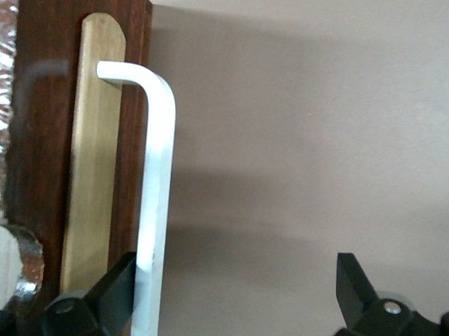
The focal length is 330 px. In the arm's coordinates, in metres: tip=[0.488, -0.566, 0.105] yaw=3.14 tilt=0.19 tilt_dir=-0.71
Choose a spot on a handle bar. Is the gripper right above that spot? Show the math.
Handle bar: at (157, 194)
Spot straight below the gripper: (269, 224)
Gap right in the picture ≈ -0.026 m
Gap up in the picture ≈ 0.042 m
Picture right, in the arm's axes = (cos(yaw), sin(yaw)) = (cos(3.14), sin(3.14)) = (-1.000, 0.002)
Picture up, in the arm's axes = (-sin(yaw), cos(yaw)) = (-0.002, -1.000)
Move = gap right × picture right + gap up × picture up = -0.026 × (-1.000, 0.002) + 0.042 × (-0.002, -1.000) = (0.026, -0.042) m
Target = tip + move = (0.488, -0.566) + (0.026, -0.042) = (0.514, -0.608) m
Distance to move = √(0.026² + (-0.042)²) = 0.049 m
Lined up (within 0.02 m)? 0.049 ≥ 0.02, so no
